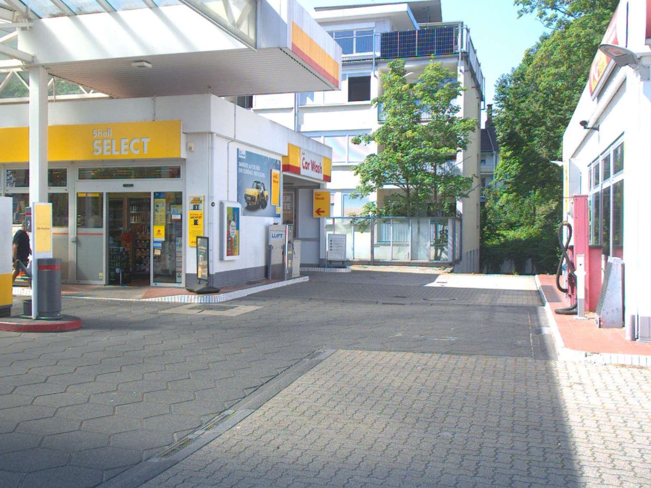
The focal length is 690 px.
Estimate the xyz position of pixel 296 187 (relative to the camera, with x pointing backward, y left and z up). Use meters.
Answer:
(-25.53, 1.09, 2.00)

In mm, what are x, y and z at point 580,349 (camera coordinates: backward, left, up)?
(-8545, -3114, -1227)

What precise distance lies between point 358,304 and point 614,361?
668 centimetres

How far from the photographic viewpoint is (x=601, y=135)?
13868 millimetres

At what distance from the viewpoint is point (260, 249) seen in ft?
61.6

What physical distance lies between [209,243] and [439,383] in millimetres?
9162

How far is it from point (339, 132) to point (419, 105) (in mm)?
6050

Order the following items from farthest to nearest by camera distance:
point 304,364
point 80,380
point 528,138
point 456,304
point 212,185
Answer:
point 528,138, point 212,185, point 456,304, point 304,364, point 80,380

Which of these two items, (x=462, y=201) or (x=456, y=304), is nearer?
(x=456, y=304)

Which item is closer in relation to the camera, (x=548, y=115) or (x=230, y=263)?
(x=230, y=263)

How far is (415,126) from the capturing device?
2835cm

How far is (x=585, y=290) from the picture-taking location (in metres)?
11.6

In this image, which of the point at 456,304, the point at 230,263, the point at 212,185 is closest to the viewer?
the point at 456,304

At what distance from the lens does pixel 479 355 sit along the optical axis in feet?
28.3

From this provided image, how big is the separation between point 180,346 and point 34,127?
883cm

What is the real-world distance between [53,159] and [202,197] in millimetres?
3862

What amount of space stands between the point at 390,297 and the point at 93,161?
7.72 metres

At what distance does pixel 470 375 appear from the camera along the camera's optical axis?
24.8 feet

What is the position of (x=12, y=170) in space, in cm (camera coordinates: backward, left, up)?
(-1929, 885, 196)

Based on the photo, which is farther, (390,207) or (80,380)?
(390,207)

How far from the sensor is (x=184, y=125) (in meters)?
15.5

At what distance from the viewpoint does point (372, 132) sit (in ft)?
109

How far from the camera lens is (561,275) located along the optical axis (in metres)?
13.4
